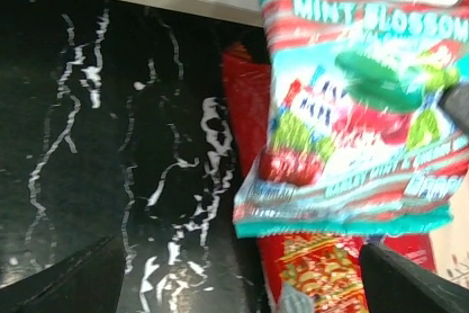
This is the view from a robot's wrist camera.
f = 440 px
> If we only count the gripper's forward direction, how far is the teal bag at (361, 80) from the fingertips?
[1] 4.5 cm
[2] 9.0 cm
2
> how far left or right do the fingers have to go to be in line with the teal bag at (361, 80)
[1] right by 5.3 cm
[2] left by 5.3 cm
1
